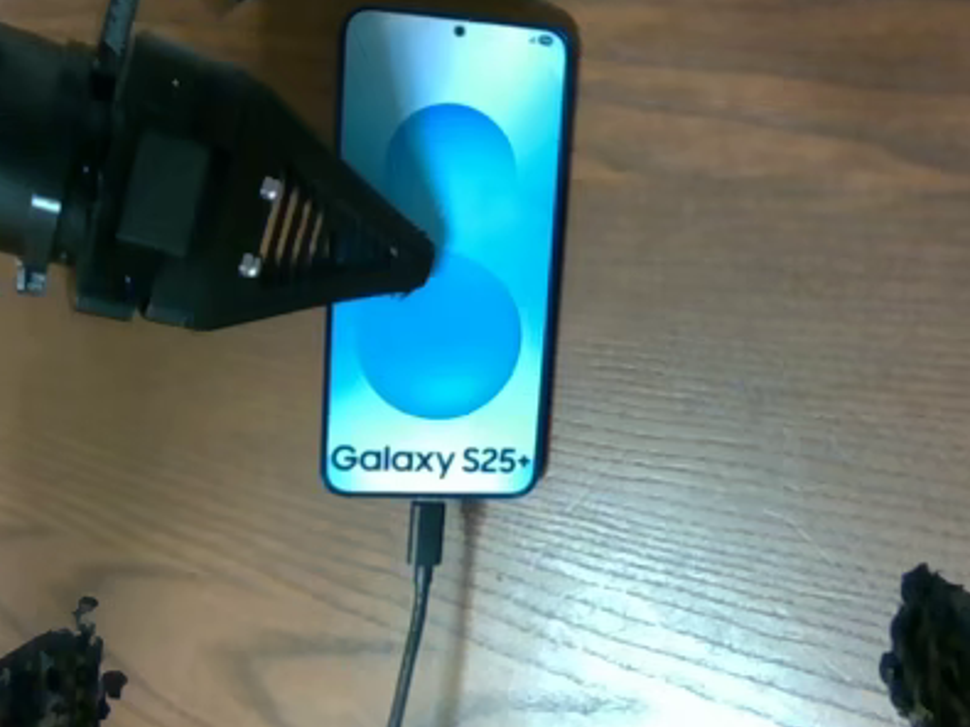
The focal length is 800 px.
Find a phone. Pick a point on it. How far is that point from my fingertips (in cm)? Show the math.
Where the fingertips would meet: pixel (459, 674), depth ~ 9.5 cm
Phone: pixel (455, 99), depth ~ 25.7 cm
Forward = object depth - fingertip depth = 25.7 - 9.5 = 16.2 cm
Right of the fingertips ~ -0.2 cm
Down from the fingertips ~ -12.6 cm
Total distance = sqrt(forward**2 + right**2 + down**2) = sqrt(16.2**2 + (-0.2)**2 + (-12.6)**2) = 20.5 cm
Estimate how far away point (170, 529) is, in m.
0.368
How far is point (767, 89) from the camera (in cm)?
23.8
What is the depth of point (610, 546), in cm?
27.5
